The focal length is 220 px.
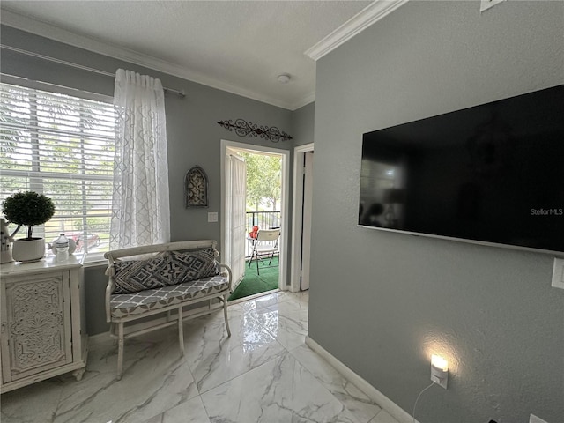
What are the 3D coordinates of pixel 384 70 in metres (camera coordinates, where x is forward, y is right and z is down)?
(1.47, 0.67, -0.92)

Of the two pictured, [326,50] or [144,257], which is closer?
[326,50]

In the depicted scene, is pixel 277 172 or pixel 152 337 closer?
pixel 152 337

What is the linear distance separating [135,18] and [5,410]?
2.79 metres

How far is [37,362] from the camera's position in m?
1.53

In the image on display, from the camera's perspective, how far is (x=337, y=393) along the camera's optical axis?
161 cm

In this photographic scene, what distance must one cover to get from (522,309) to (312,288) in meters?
1.39

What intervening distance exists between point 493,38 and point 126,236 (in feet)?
9.31

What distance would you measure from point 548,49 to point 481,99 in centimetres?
23

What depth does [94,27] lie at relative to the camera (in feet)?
5.88

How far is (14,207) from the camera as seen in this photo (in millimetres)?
1537

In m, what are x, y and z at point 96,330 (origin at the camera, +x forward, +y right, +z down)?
(2.11, -1.74, 1.11)

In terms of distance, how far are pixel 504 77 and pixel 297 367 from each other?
2.24 m

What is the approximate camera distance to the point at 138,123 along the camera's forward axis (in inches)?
82.6

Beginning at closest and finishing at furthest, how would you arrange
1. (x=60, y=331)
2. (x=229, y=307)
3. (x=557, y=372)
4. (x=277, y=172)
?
(x=557, y=372), (x=60, y=331), (x=229, y=307), (x=277, y=172)

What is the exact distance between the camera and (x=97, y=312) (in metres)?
2.11

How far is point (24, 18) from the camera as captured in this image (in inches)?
67.3

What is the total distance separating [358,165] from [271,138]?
1.67 metres

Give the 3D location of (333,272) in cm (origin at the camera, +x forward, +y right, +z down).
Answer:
(188, 43, 51)

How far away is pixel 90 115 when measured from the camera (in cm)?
201

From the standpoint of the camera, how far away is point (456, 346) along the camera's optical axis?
116cm

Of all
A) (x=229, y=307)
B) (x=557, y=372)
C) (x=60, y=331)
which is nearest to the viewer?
(x=557, y=372)

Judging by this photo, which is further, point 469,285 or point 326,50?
point 326,50
